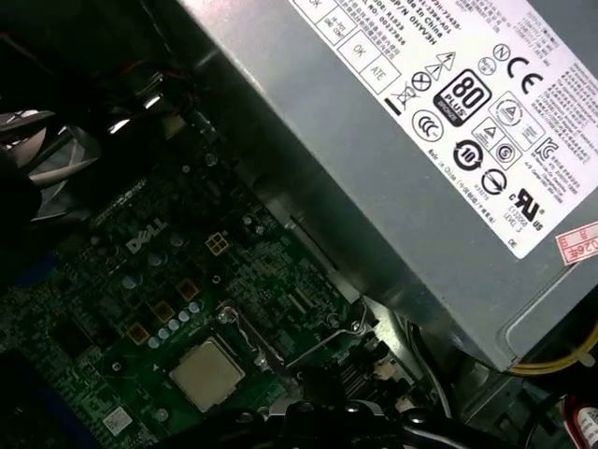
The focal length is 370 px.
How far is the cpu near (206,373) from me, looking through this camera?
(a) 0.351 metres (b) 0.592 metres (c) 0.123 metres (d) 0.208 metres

(d) 0.208 metres

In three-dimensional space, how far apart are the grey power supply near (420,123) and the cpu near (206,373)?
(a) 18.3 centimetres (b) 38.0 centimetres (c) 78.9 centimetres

(a) 18.3 centimetres

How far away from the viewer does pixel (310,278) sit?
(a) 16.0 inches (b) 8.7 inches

(b) 8.7 inches

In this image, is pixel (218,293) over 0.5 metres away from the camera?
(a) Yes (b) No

(b) No

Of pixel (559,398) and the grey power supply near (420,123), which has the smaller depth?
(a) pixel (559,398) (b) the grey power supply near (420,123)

(b) the grey power supply near (420,123)

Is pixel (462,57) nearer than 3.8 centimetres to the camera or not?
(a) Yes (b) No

(b) No

